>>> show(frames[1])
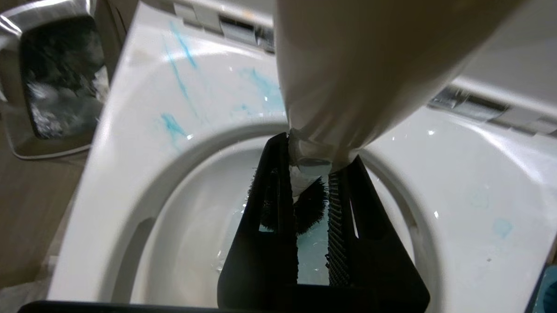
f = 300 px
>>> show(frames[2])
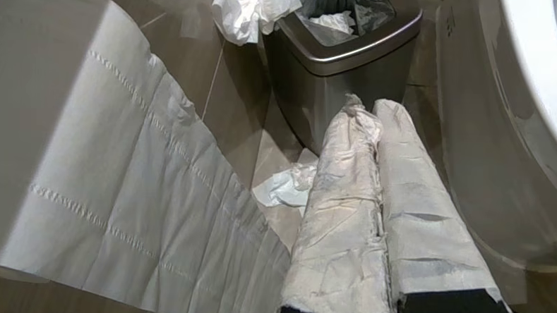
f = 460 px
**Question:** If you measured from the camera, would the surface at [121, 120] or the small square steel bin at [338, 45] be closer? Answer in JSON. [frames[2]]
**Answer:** {"estimate": "surface at [121, 120]"}

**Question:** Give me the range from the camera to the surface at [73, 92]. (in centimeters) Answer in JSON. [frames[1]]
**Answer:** {"estimate_cm": 46.0}

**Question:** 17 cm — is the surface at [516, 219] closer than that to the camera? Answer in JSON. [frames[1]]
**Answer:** {"estimate": false}

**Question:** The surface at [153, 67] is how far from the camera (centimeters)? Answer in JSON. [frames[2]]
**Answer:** {"estimate_cm": 21.1}

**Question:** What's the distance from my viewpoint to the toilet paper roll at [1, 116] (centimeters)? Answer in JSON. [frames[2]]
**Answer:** {"estimate_cm": 15.7}

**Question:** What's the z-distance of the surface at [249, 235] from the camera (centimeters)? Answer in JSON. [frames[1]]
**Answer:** {"estimate_cm": 8.3}

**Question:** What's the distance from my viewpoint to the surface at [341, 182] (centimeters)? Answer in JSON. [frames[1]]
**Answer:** {"estimate_cm": 10.1}

